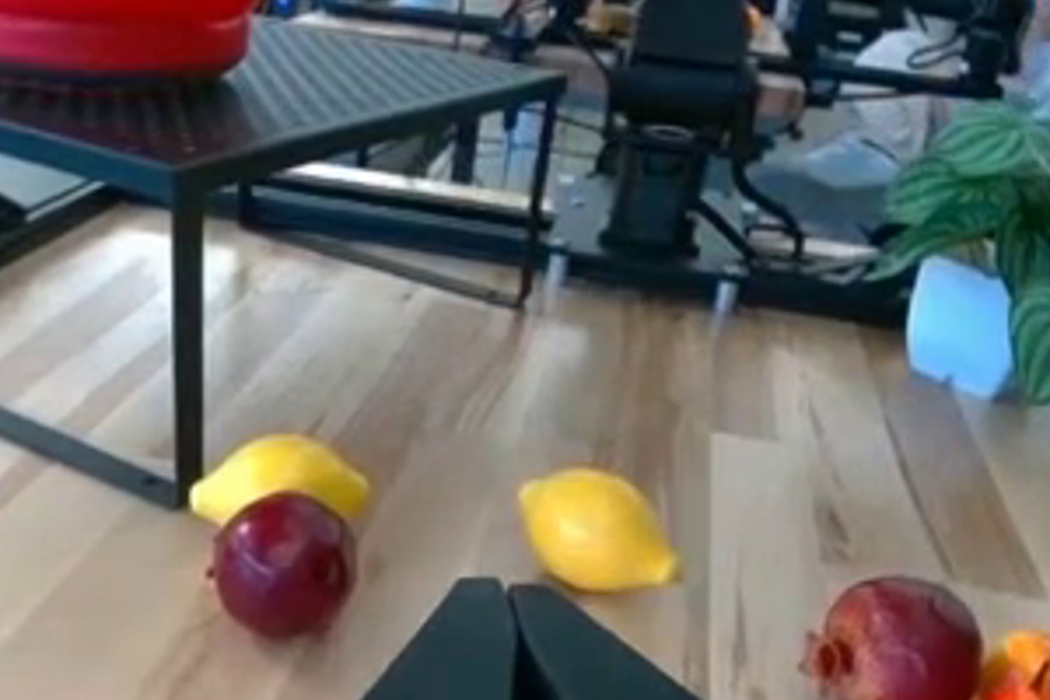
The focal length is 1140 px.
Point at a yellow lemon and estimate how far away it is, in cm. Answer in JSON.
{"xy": [589, 523], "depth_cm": 41.3}
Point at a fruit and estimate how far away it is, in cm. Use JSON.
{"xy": [894, 659], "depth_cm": 35.4}
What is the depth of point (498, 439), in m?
0.54
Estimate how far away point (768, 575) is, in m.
0.45
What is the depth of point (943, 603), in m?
0.36
